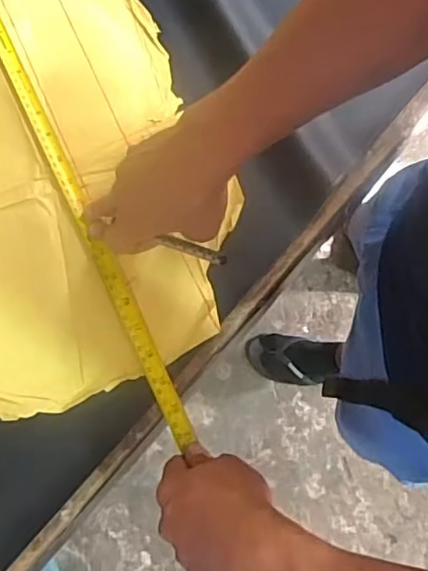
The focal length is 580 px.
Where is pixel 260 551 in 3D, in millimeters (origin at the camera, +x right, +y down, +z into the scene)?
(28, 156, 365)

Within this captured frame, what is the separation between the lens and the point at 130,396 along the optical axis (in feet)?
1.648

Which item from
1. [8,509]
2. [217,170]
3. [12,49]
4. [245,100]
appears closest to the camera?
[245,100]

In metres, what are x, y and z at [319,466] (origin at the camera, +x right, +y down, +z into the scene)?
(0.235, 0.399, 1.358)

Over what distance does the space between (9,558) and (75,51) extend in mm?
458

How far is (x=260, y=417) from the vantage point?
1370 millimetres

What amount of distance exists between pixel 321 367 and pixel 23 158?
956mm

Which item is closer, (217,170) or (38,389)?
(217,170)

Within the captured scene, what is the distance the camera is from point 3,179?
536 millimetres

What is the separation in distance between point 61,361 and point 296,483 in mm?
975

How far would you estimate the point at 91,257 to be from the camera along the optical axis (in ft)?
1.738

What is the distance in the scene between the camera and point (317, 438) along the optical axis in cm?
136.7

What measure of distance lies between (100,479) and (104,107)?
1.106ft

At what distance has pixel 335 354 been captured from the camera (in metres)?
1.348

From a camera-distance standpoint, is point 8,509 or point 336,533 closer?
point 8,509

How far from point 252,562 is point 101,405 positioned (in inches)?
7.33

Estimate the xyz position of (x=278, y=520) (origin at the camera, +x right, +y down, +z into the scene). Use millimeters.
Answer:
(39, 139, 367)

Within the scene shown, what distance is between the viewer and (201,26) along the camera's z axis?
0.569m

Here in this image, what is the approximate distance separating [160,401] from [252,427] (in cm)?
90.2

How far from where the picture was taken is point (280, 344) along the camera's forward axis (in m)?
1.362

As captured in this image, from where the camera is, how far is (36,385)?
0.502 m

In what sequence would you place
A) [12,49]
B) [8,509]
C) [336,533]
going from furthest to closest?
1. [336,533]
2. [12,49]
3. [8,509]

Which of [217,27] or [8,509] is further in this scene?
[217,27]
